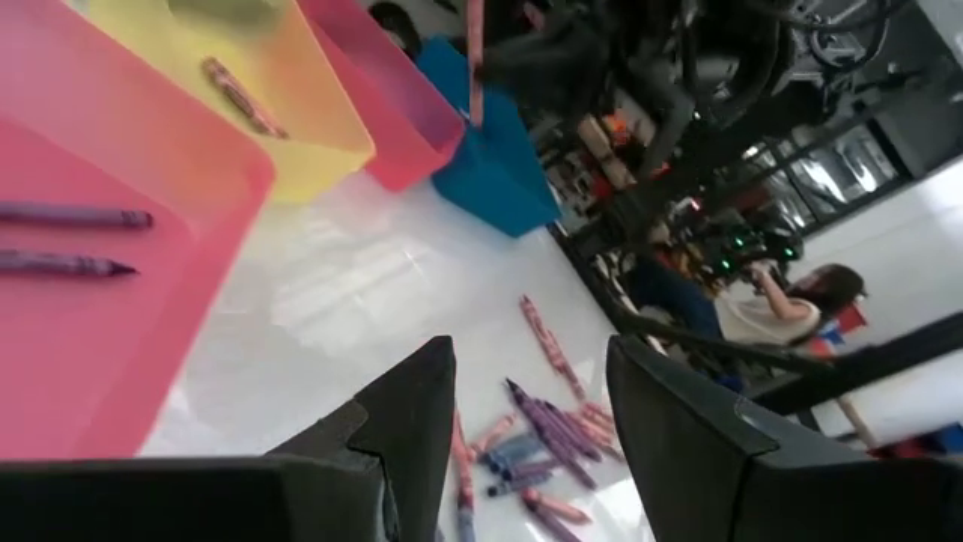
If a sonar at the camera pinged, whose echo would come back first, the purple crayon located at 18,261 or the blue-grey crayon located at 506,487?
the purple crayon
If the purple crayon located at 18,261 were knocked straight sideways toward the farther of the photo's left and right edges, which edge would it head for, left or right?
right
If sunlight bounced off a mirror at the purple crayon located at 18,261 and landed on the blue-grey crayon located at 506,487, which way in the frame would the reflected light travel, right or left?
right
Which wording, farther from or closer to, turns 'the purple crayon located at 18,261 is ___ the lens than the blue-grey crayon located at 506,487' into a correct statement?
closer to
